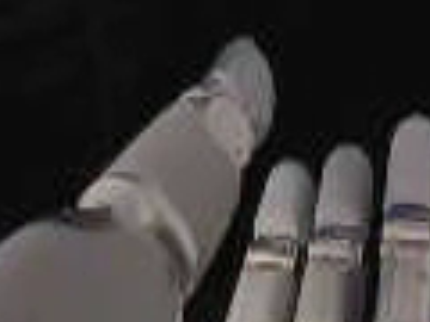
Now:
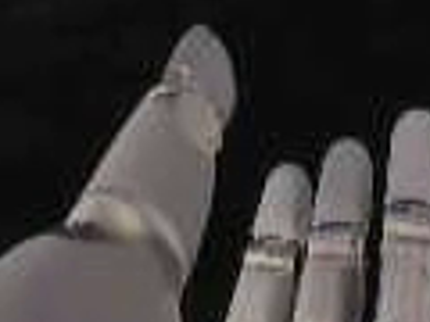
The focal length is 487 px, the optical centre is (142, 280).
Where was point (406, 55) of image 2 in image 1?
[333, 5]
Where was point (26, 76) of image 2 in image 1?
out of view
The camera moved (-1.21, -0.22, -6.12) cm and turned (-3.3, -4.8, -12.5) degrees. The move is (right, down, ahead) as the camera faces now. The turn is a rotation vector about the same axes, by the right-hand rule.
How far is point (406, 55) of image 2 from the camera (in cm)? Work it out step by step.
In image 1: (333, 5)
Lens distortion: too large to triangulate
Estimated depth ≈ 57.9 cm
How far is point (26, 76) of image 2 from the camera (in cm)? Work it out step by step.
In image 1: out of view, so can't triangulate
Estimated depth ≈ 87.5 cm
